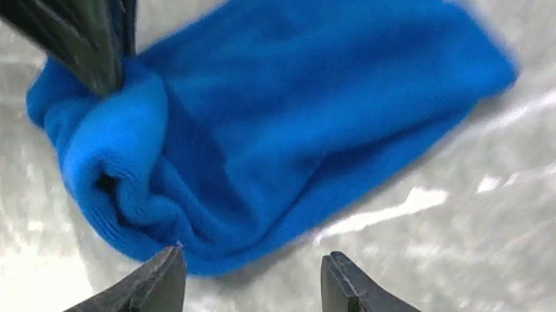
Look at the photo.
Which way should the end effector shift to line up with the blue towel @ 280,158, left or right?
right
